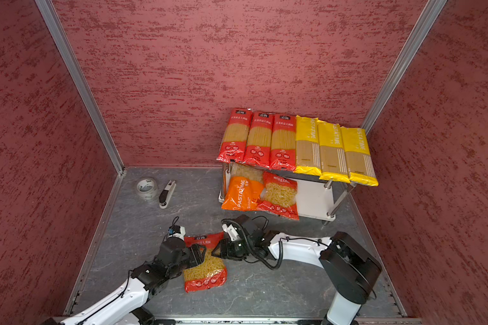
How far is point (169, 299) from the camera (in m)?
0.82
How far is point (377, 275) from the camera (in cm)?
49.5
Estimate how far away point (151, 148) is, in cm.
116.7
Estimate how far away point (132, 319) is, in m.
0.63
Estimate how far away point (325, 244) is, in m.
0.52
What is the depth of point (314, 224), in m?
1.02
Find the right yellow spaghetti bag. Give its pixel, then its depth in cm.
(360, 165), 73.6 cm
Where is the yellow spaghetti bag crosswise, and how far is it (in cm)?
(308, 150), 78.0 cm
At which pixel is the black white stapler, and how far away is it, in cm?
(165, 195), 106.5 cm
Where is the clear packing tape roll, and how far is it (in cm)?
(147, 187), 114.2 cm
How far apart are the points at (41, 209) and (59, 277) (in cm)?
25.9
